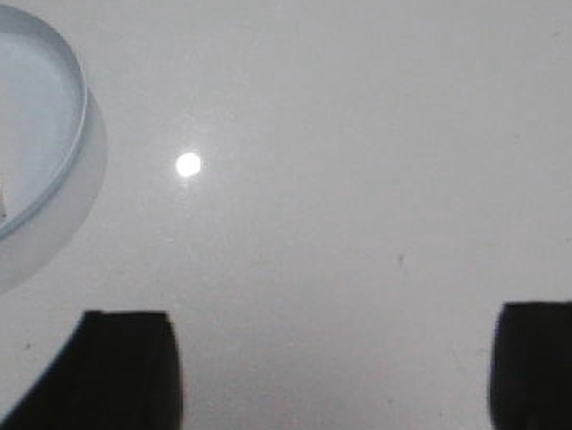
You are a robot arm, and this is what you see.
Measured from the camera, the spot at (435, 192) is 43.4 centimeters away.
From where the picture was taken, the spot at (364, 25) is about 49.0 centimeters away.
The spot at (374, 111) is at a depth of 46.1 centimeters.
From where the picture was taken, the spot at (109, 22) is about 50.7 centimeters away.
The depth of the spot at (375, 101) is 46.4 centimeters.
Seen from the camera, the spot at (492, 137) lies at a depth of 44.7 centimeters.
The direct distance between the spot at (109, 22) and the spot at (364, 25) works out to 16.7 centimeters.
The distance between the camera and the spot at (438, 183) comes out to 43.6 centimeters.
